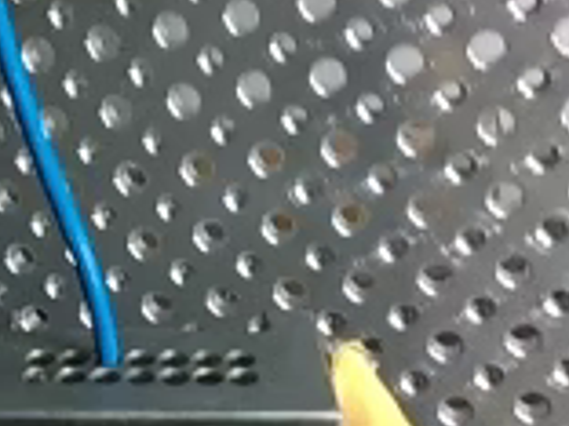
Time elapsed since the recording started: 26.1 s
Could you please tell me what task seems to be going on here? Plugging in or routing a wire
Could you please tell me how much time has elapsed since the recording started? 26.1 s
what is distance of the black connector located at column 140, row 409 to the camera Approximately 4.4 inches.
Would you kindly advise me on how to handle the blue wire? Hold it gently near its end and avoid bending it sharply or tugging on it.
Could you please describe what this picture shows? A blue wire runs down to a dark strip with two rows of holes, in front of a perforated metal surface, with a pointed yellow object at the bottom.
